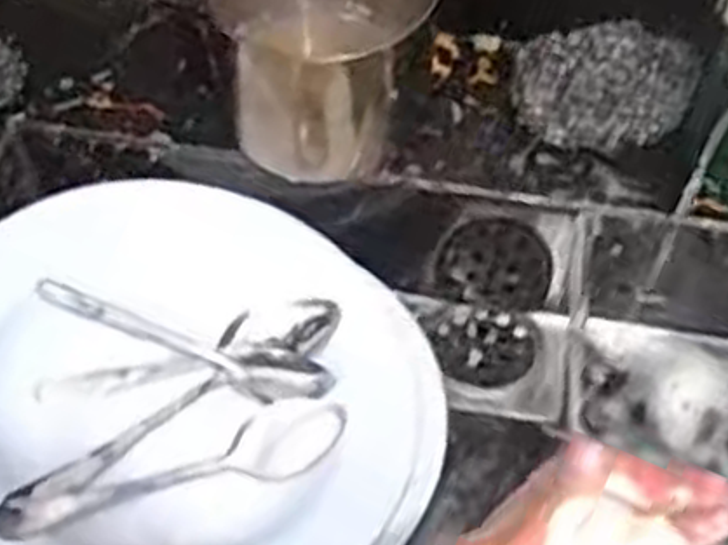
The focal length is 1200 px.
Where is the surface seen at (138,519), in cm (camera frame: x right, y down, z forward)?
(-11.0, 12.1, 59.2)

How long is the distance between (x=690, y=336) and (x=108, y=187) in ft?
1.179

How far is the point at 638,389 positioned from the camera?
0.712 metres

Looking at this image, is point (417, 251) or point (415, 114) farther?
point (417, 251)

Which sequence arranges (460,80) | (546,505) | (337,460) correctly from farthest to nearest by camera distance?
(460,80)
(337,460)
(546,505)

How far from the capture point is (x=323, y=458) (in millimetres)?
627

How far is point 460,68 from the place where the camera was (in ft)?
2.293

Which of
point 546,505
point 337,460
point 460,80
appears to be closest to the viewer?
point 546,505

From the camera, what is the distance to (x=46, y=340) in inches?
24.76

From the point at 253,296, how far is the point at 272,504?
12.1cm

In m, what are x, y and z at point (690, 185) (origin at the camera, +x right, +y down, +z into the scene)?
(0.177, -0.047, 0.650)

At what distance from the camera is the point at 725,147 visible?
2.099 feet

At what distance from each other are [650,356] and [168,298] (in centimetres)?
29.1

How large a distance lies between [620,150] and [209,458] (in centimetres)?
27.4

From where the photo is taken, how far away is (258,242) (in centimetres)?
68.6

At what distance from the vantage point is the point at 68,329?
63.5 cm

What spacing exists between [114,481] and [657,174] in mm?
328

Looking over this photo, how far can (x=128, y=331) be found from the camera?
645 millimetres

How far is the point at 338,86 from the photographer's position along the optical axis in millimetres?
638

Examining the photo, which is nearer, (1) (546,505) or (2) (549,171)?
(1) (546,505)

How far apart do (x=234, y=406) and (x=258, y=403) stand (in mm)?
13

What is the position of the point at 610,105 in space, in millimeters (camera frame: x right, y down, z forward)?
(132, -90, 643)

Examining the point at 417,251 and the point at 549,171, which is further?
the point at 417,251
